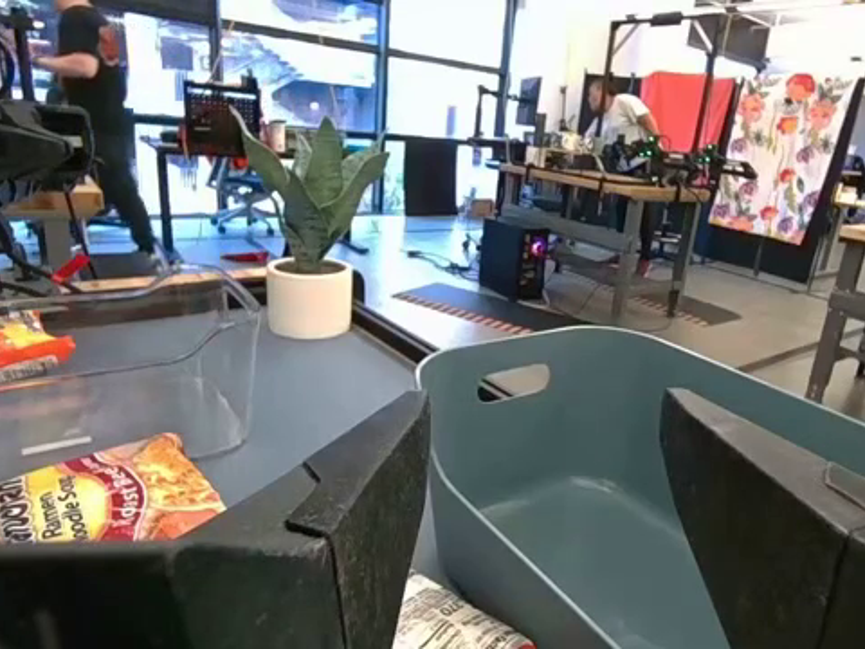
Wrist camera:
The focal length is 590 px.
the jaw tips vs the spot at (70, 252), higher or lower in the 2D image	lower
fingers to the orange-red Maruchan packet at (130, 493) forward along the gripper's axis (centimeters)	15.4
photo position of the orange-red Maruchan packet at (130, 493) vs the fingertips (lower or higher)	lower
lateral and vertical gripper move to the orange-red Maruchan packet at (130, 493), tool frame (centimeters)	left: 20.3 / down: 13.3
